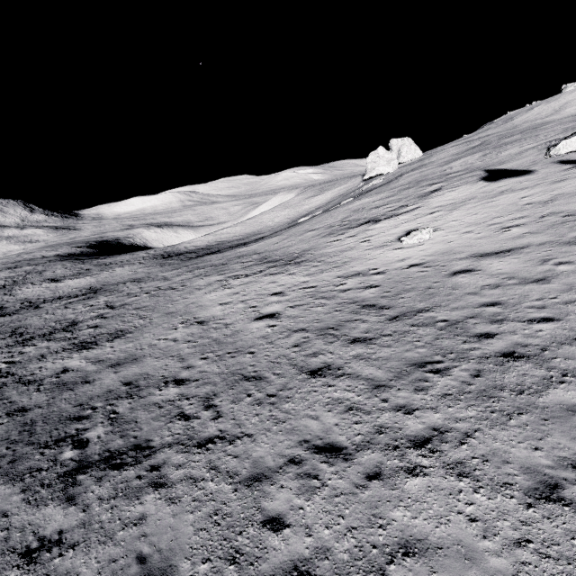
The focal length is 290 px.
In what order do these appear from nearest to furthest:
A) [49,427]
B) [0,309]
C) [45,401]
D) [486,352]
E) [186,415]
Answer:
[486,352] < [186,415] < [49,427] < [45,401] < [0,309]

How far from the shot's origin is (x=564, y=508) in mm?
4938

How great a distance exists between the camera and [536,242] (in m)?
13.6

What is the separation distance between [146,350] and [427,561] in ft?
48.6

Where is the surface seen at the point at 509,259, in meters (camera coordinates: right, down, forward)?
(10.11, -1.29, 13.12)

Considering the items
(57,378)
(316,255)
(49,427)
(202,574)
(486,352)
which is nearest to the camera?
(202,574)

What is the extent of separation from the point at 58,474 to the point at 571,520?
12292 millimetres

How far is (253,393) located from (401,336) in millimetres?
5754

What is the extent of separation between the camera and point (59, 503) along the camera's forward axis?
762 cm

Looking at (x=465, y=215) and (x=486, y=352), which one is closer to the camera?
(x=486, y=352)

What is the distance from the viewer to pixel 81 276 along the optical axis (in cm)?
5269

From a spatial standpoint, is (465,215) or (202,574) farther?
(465,215)

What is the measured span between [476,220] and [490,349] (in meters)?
12.8

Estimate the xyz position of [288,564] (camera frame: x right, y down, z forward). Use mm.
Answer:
(8, 5011, 5215)

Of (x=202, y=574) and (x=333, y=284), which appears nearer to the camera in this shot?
(x=202, y=574)

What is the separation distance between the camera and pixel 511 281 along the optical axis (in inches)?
458

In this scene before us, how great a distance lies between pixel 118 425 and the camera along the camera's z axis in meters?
10.1

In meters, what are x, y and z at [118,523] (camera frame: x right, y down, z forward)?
(-3.97, 5.50, 6.73)

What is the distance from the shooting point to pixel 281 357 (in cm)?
1158

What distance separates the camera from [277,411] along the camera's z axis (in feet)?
29.0

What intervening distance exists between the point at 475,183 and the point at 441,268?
16.4 m

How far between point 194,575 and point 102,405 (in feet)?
27.6

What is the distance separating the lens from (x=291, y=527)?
18.9 ft
